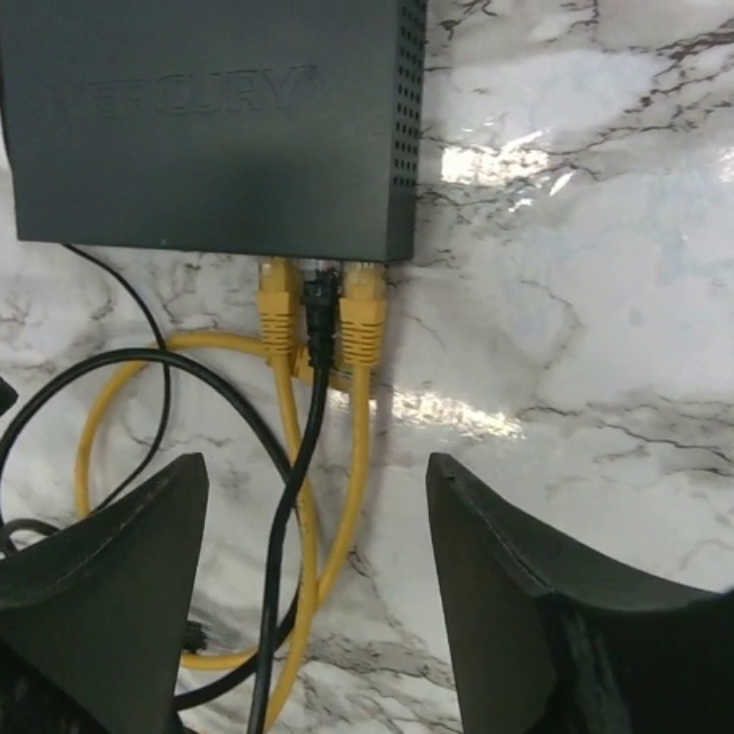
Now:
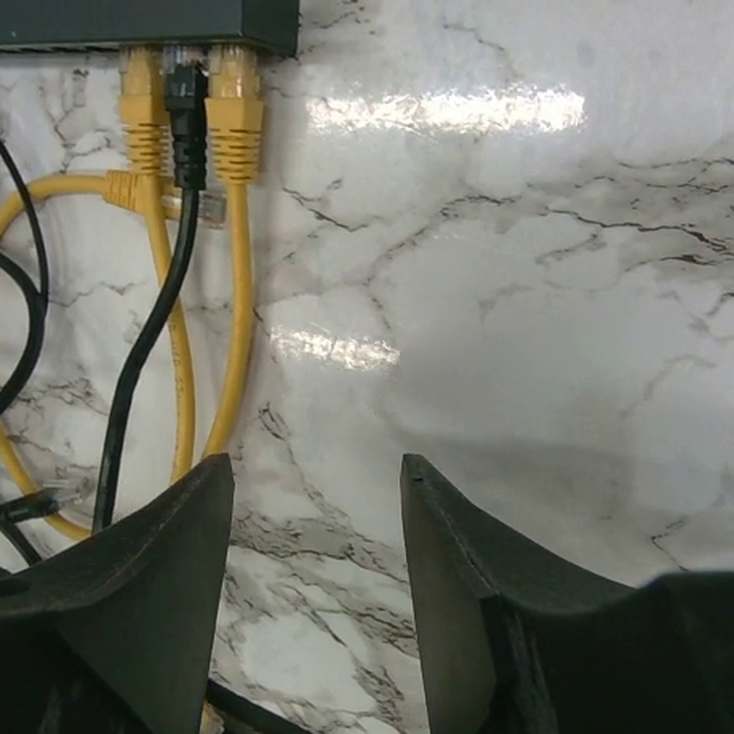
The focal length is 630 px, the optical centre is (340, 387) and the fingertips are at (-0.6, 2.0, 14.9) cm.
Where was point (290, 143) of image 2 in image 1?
[386, 348]
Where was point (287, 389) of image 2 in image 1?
[374, 537]
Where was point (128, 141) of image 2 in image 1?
[264, 327]
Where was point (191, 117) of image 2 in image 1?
[325, 312]
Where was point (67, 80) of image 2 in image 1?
[179, 271]
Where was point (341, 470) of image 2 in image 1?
[420, 604]
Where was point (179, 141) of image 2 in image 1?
[314, 330]
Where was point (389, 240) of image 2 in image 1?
[471, 431]
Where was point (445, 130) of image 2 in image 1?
[521, 355]
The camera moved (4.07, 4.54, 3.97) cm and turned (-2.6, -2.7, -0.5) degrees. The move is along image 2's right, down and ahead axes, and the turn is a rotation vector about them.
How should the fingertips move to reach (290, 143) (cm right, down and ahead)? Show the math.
Match in image 1: (386, 348)
Lens distortion: small
Corrected for the turn = (386, 348) rotated by (2.6, 2.7, 0.5) degrees = (417, 319)
Shift in y = 319 - 143 = 176 px
Pixels from centre = 319 - 387 = -68 px
Depth = (focal length × move down - pixels from centre × move ahead) / shift = (630 × 4.54 - (-68) × 3.97) / 176 = (2860.2 - (-269.96)) / 176 = 3130.16 / 176 = 17.8 cm
Right of the camera = (x - centre x) × depth / focal length = (290 - 340) × 17.8 / 630 = -1.4 cm
Down from the camera = (y - centre y) × depth / focal length = (143 - 387) × 17.8 / 630 = -6.9 cm
Offset = (right, down, depth) - fingertips = (-1.4, -6.9, 17.8) - (-0.6, 2.0, 14.9) = (-0.8, -8.9, 2.9) cm
Between the fingers? no
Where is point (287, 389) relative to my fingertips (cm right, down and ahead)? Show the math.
Match in image 1: (374, 537)
Lens distortion: small
Corrected for the turn = (374, 537) rotated by (2.6, 2.7, 0.5) degrees = (402, 508)
Shift in y = 508 - 389 = 119 px
Pixels from centre = 508 - 387 = 121 px
Depth = (focal length × move down - pixels from centre × move ahead) / shift = (630 × 4.54 - 121 × 3.97) / 119 = (2860.2 - 480.37) / 119 = 2379.83 / 119 = 20.0 cm
Right of the camera = (x - centre x) × depth / focal length = (287 - 340) × 20.0 / 630 = -1.7 cm
Down from the camera = (y - centre y) × depth / focal length = (389 - 387) × 20.0 / 630 = 0.1 cm
Offset = (right, down, depth) - fingertips = (-1.7, 0.1, 20.0) - (-0.6, 2.0, 14.9) = (-1.1, -1.9, 5.1) cm
Between the fingers? no
